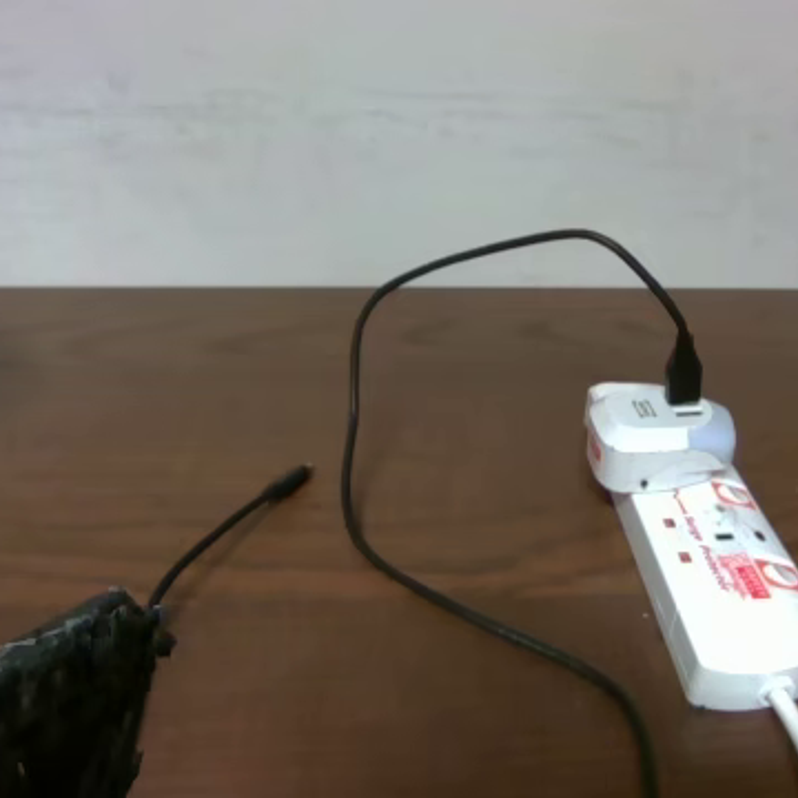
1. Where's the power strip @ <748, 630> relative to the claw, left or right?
Right.
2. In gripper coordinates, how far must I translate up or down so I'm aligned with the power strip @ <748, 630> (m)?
0.124 metres down.
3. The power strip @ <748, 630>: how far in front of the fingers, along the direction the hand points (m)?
0.141 metres.
